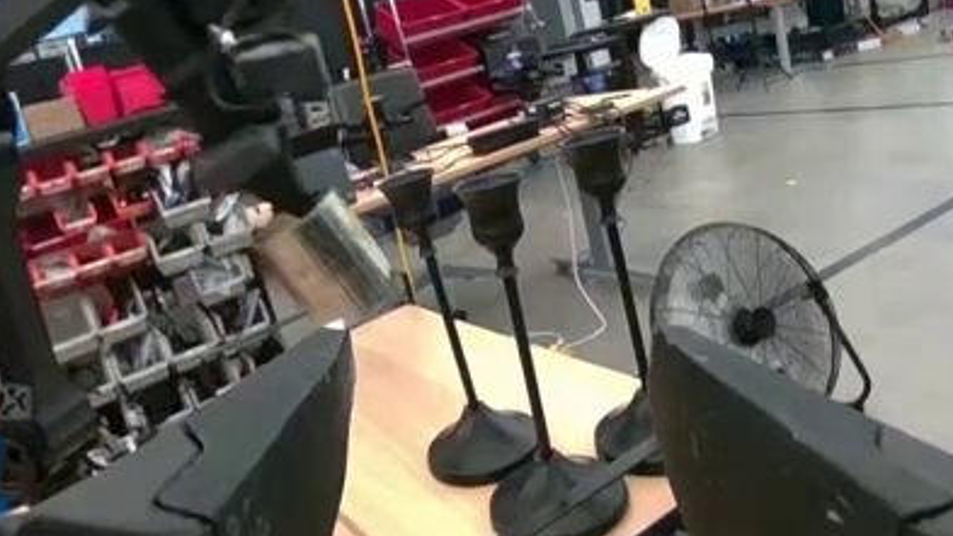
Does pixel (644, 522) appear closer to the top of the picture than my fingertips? no
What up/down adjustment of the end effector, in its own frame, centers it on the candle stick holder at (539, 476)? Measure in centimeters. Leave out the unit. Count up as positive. -19.4
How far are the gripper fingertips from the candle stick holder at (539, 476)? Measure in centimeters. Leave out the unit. 29.8
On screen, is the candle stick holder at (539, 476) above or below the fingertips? below
